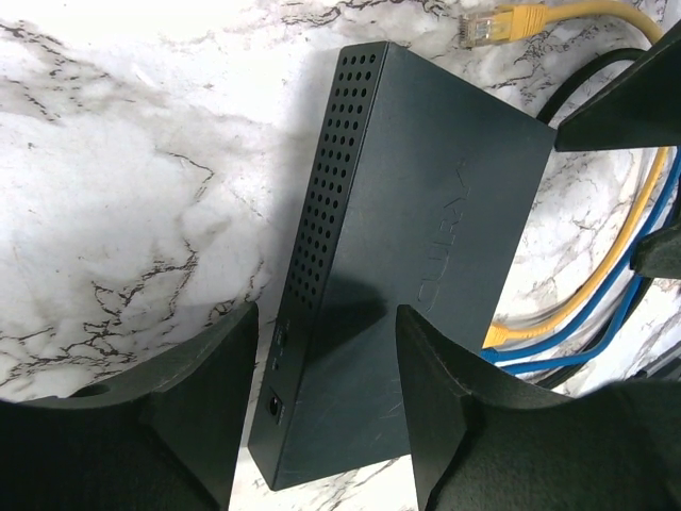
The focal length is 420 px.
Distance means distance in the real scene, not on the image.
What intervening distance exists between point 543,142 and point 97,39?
16.3 cm

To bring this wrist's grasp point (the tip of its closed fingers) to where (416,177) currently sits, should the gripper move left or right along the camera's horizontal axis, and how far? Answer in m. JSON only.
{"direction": "right", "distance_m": 0.031}

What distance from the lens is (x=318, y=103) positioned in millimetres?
141

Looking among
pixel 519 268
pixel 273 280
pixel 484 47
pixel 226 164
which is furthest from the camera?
pixel 519 268

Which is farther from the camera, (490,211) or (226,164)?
(490,211)

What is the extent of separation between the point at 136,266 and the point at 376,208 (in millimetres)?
76

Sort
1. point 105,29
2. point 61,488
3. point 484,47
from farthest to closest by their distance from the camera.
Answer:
point 484,47 → point 105,29 → point 61,488

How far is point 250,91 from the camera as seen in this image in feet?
0.42

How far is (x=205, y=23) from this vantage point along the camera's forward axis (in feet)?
0.38

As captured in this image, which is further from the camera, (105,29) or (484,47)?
(484,47)

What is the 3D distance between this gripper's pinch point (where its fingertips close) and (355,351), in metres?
0.02

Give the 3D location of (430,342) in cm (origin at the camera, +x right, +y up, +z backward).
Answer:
(2.2, -2.0, -10.5)

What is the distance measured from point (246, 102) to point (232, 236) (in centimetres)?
4.3

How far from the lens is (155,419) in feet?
0.23

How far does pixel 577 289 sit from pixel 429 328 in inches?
8.87

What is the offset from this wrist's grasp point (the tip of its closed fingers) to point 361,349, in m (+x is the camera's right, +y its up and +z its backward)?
(0.013, -0.014, -0.005)

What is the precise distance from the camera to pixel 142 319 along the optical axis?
0.431 feet

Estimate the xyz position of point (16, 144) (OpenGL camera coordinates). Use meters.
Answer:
(-0.080, 0.028, -0.101)

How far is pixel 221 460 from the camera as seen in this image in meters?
0.10

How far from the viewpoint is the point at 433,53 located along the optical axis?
0.527 ft

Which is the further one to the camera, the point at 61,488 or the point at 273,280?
the point at 273,280

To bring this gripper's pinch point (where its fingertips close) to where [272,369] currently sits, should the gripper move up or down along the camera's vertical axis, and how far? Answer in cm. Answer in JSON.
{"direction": "down", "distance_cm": 2.2}

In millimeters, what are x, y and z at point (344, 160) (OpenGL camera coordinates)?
(0, 32, -131)

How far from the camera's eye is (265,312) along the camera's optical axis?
156mm

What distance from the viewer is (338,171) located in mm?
133

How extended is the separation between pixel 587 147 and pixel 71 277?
20.9 centimetres
